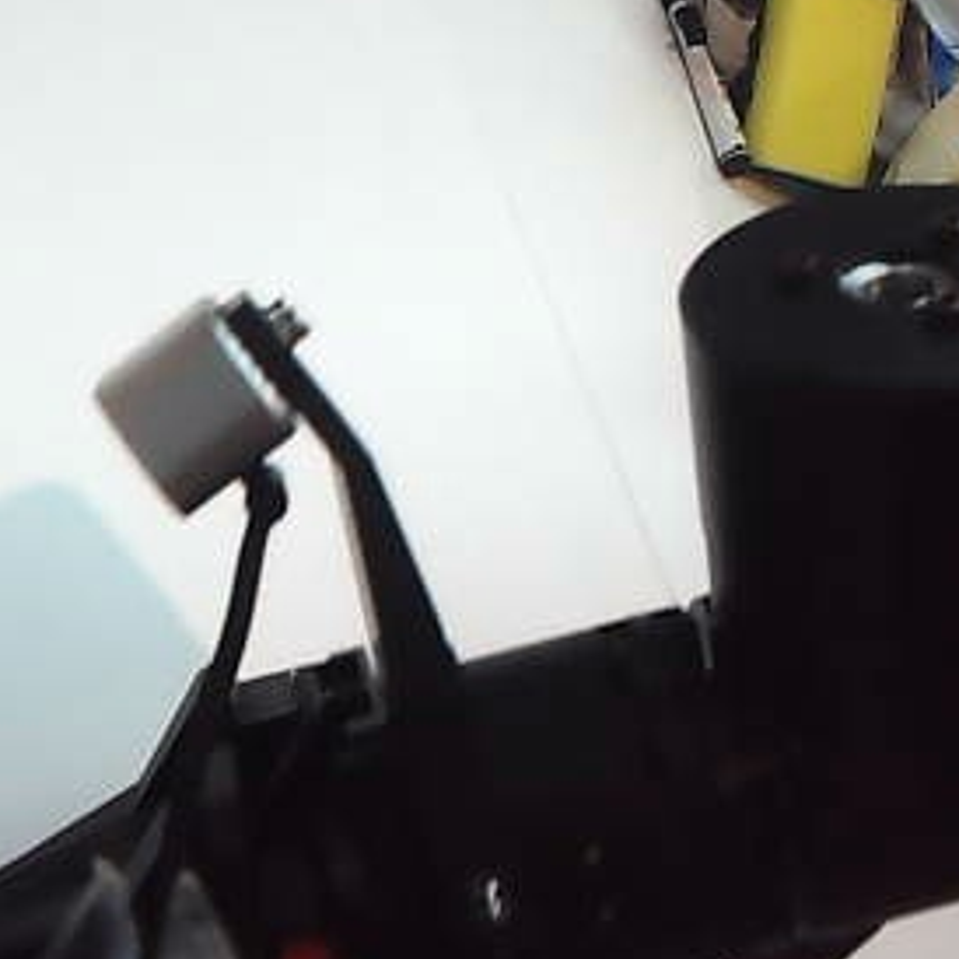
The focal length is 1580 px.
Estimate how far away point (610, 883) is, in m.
0.24
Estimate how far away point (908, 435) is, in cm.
20.7
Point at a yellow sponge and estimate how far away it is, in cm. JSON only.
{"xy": [824, 26], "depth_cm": 83.0}
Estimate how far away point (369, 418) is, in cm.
52.6
